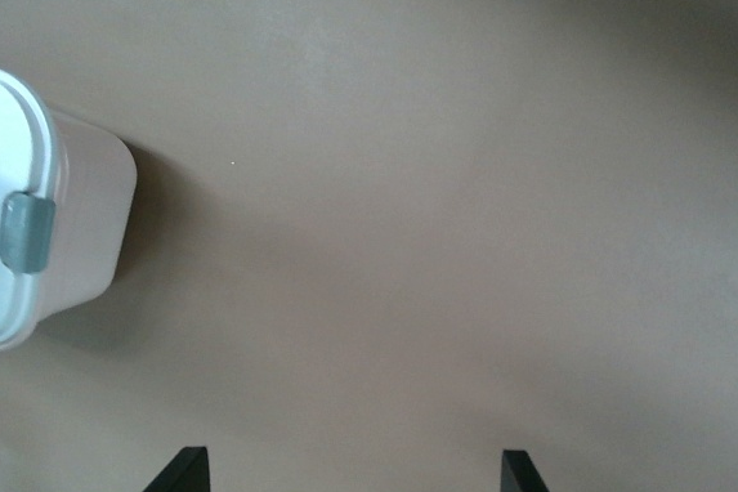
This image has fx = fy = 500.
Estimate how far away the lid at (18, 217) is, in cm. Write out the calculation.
True span: about 21.7 cm
Edges: (18, 80), (18, 334)
Apparent span = 334 - 80 = 254 px
Depth = focal length * true span / apparent span = 500 * 21.7 / 254 = 42.7 cm
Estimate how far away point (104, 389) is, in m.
0.60
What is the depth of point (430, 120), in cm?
49.2
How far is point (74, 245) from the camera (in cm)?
46.3
